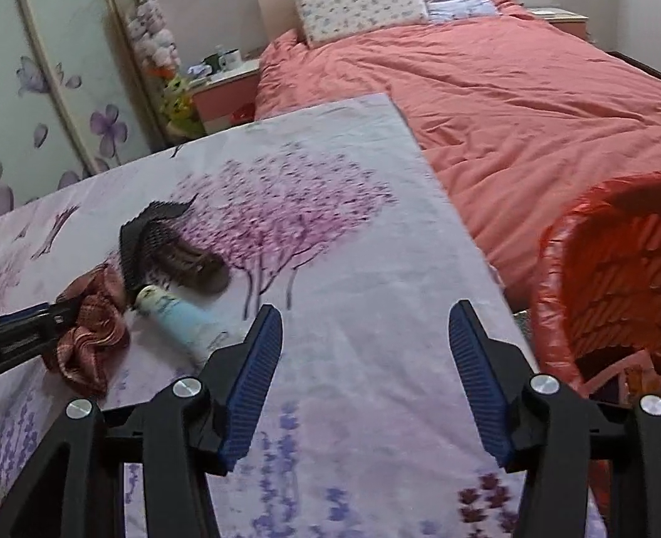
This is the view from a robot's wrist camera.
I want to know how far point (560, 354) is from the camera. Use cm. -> 16.8
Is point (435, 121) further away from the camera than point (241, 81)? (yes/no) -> No.
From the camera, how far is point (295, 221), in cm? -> 28.6
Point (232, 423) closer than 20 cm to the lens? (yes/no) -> Yes.
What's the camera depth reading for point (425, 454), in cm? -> 14.8
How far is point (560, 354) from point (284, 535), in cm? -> 15.5
